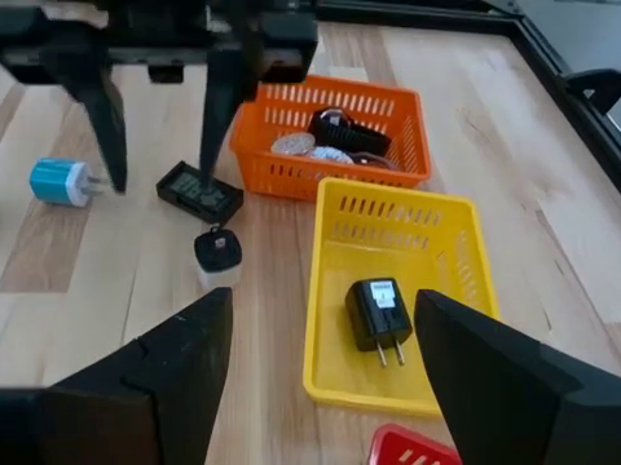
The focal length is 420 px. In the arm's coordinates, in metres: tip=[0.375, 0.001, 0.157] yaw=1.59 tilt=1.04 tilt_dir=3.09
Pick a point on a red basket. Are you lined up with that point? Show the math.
Red basket: at (392, 437)
Going straight down, the gripper lands at: (271, 450)
Error right in the picture ≈ 0.054 m
Error up in the picture ≈ -0.005 m, after correcting for the viewing angle (in raw pixels, the point is above the landing spot)
Picture right, in the arm's axes = (cos(yaw), sin(yaw)) = (cos(1.59), sin(1.59)) = (-0.019, 1.000)
Picture up, in the arm's axes = (-sin(yaw), cos(yaw)) = (-1.000, -0.019)
Move = error right × picture right + error up × picture up = 0.054 × (-0.019, 1.000) + (-0.005) × (-1.000, -0.019) = (0.004, 0.054) m
New position = tip + move = (0.375, 0.001) + (0.004, 0.054) = (0.379, 0.055) m
Length of the move = √(0.004² + 0.054²) = 0.054 m
Lined up (within 0.02 m)? 0.054 ≥ 0.02, so no
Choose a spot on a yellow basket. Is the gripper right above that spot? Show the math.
Yellow basket: at (397, 233)
Going straight down, the gripper lands at: (271, 450)
Error right in the picture ≈ 0.094 m
Error up in the picture ≈ 0.151 m
Picture right, in the arm's axes = (cos(yaw), sin(yaw)) = (cos(1.59), sin(1.59)) = (-0.019, 1.000)
Picture up, in the arm's axes = (-sin(yaw), cos(yaw)) = (-1.000, -0.019)
Move = error right × picture right + error up × picture up = 0.094 × (-0.019, 1.000) + 0.151 × (-1.000, -0.019) = (-0.153, 0.091) m
New position = tip + move = (0.375, 0.001) + (-0.153, 0.091) = (0.222, 0.092) m
Length of the move = √((-0.153)² + 0.091²) = 0.178 m
Lined up (within 0.02 m)? 0.178 ≥ 0.02, so no
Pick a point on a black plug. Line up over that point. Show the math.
Black plug: at (381, 322)
Going straight down, the gripper lands at: (271, 450)
Error right in the picture ≈ 0.064 m
Error up in the picture ≈ 0.067 m
Picture right, in the arm's axes = (cos(yaw), sin(yaw)) = (cos(1.59), sin(1.59)) = (-0.019, 1.000)
Picture up, in the arm's axes = (-sin(yaw), cos(yaw)) = (-1.000, -0.019)
Move = error right × picture right + error up × picture up = 0.064 × (-0.019, 1.000) + 0.067 × (-1.000, -0.019) = (-0.068, 0.063) m
New position = tip + move = (0.375, 0.001) + (-0.068, 0.063) = (0.307, 0.064) m
Length of the move = √((-0.068)² + 0.063²) = 0.093 m
Lined up before the move (within 0.02 m)? 0.093 ≥ 0.02, so no
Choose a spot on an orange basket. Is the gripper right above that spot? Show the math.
Orange basket: at (383, 107)
Going straight down, the gripper lands at: (271, 450)
Error right in the picture ≈ 0.093 m
Error up in the picture ≈ 0.278 m
Picture right, in the arm's axes = (cos(yaw), sin(yaw)) = (cos(1.59), sin(1.59)) = (-0.019, 1.000)
Picture up, in the arm's axes = (-sin(yaw), cos(yaw)) = (-1.000, -0.019)
Move = error right × picture right + error up × picture up = 0.093 × (-0.019, 1.000) + 0.278 × (-1.000, -0.019) = (-0.280, 0.088) m
New position = tip + move = (0.375, 0.001) + (-0.280, 0.088) = (0.095, 0.089) m
Length of the move = √((-0.280)² + 0.088²) = 0.294 m
Lined up (within 0.02 m)? 0.294 ≥ 0.02, so no
